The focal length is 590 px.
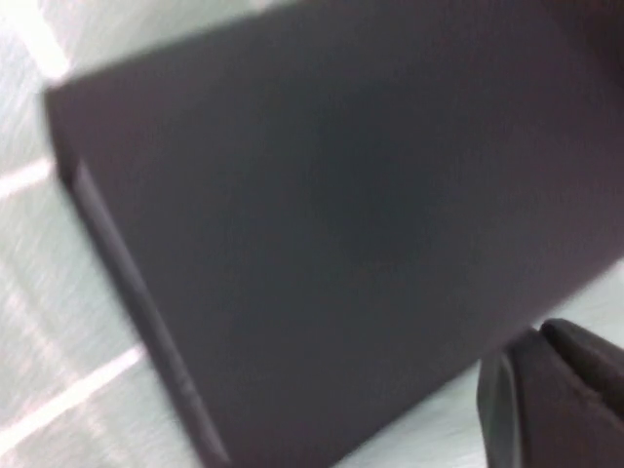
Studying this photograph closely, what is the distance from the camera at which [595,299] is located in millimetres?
146

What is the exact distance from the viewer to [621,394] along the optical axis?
84 mm

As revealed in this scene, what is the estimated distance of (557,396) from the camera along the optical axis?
0.08 m

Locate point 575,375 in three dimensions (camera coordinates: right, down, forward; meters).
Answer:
(0.041, 0.020, 0.090)

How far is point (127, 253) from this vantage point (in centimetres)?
8.4

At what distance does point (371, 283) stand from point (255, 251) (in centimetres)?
1.9

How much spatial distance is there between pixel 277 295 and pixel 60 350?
4.8 centimetres

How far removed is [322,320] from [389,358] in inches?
0.49

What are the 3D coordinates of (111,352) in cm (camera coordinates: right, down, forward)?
(-3.7, 2.1, 11.3)

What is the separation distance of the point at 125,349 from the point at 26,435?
0.071 feet

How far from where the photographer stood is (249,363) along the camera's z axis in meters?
0.09

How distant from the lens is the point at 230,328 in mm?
86

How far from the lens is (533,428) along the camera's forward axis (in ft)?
0.25

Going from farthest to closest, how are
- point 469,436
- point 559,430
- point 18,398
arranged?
1. point 469,436
2. point 18,398
3. point 559,430

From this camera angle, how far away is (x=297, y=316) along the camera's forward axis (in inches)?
3.51

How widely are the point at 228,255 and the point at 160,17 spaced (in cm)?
7.0

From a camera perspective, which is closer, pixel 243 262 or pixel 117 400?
pixel 243 262

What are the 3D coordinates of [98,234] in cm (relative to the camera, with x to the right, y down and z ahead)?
(-4.1, -0.2, 11.7)

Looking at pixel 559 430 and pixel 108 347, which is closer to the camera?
pixel 559 430

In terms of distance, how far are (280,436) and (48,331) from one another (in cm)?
5.2

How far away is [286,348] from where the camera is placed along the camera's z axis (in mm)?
88

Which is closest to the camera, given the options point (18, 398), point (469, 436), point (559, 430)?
point (559, 430)

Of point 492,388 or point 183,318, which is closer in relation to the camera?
point 183,318
